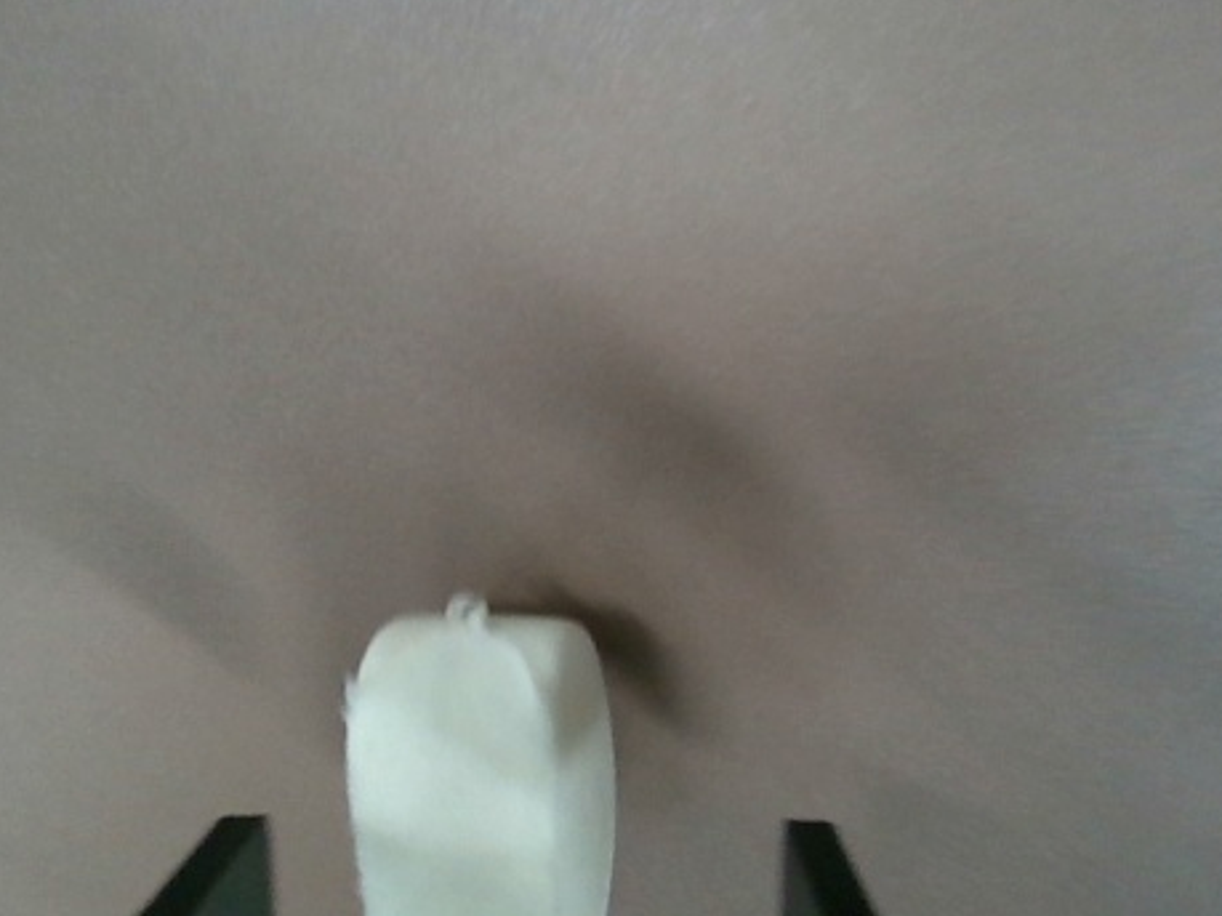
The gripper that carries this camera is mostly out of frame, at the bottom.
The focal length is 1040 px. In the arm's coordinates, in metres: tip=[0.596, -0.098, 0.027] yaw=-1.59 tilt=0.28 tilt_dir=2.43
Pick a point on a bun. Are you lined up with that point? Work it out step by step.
Bun: pixel (480, 810)
Spot straight below the gripper: (523, 894)
Error right in the image ≈ -0.003 m
Error up in the image ≈ 0.022 m
Image right, in the arm's axes = (cos(yaw), sin(yaw)) = (cos(-1.59), sin(-1.59)) = (-0.019, -1.000)
Image up, in the arm's axes = (-sin(yaw), cos(yaw)) = (1.000, -0.019)
Move = error right * image right + error up * image up = -0.003 * (-0.019, -1.000) + 0.022 * (1.000, -0.019) = (0.022, 0.003) m
Goal = tip + move = (0.596, -0.098) + (0.022, 0.003) = (0.618, -0.095) m
Distance to move = sqrt(0.022^2 + 0.003^2) = 0.022 m
Lined up (within 0.02 m)? 0.022 >= 0.02, so no
